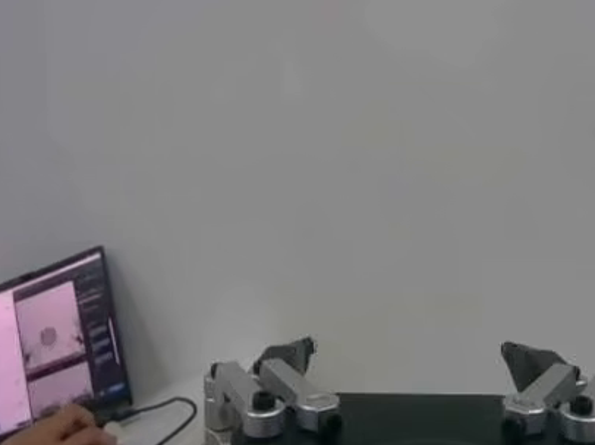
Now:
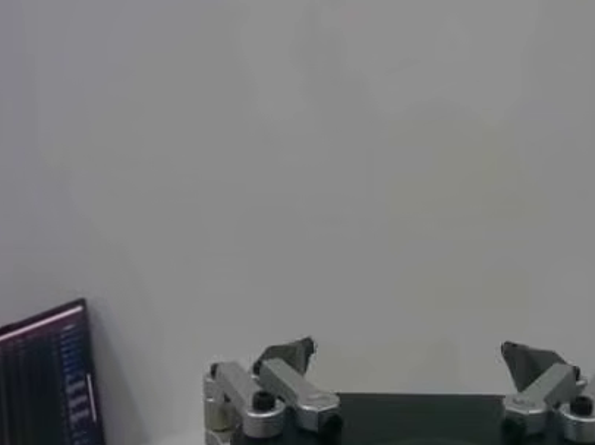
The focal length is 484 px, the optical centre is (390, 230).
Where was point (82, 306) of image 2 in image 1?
[100, 254]
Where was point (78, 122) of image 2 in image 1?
[88, 68]
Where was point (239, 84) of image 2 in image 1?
[249, 25]
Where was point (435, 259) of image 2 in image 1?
[450, 202]
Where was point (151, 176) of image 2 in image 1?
[163, 122]
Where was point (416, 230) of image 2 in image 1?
[431, 173]
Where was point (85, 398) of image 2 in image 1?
[108, 342]
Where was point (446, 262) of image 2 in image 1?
[460, 205]
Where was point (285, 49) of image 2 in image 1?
out of view
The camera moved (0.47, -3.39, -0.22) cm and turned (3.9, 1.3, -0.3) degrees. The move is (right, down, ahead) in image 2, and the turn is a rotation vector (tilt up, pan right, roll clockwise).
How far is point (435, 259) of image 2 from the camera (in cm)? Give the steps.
In image 1: (450, 202)
Lens distortion: small
Without the rotation = (450, 202) rotated by (-3.9, -1.3, 0.3) degrees = (439, 235)
Parallax in y = 235 - 259 = -24 px
Pixels from centre = 235 - 230 = 5 px
Depth = (focal length · move down - pixels from centre · move ahead) / parallax = (484 · (-3.39) - 5 · (-0.22)) / (-24) = (-1640.76 - (-1.1)) / (-24) = -1639.66 / (-24) = 68.3 cm
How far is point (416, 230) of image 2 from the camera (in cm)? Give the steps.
In image 1: (431, 173)
Lens distortion: small
Without the rotation = (431, 173) rotated by (-3.9, -1.3, 0.3) degrees = (420, 206)
Parallax in y = 206 - 230 = -24 px
Pixels from centre = 206 - 230 = -24 px
Depth = (focal length · move down - pixels from centre · move ahead) / parallax = (484 · (-3.39) - (-24) · (-0.22)) / (-24) = (-1640.76 - 5.28) / (-24) = -1646.04 / (-24) = 68.6 cm
